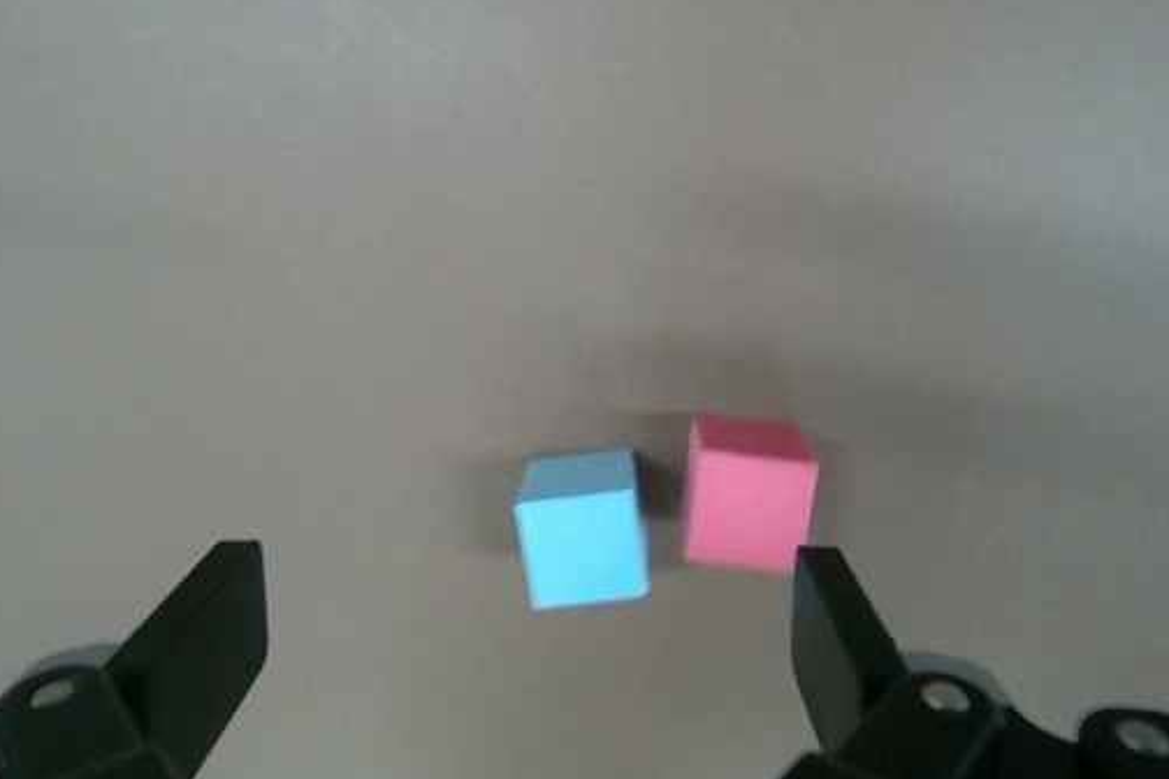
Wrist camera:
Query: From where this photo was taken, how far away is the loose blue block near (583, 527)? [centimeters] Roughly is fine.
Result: 46 cm
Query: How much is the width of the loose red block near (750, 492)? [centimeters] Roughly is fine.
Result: 7 cm
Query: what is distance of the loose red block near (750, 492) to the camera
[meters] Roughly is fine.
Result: 0.45 m
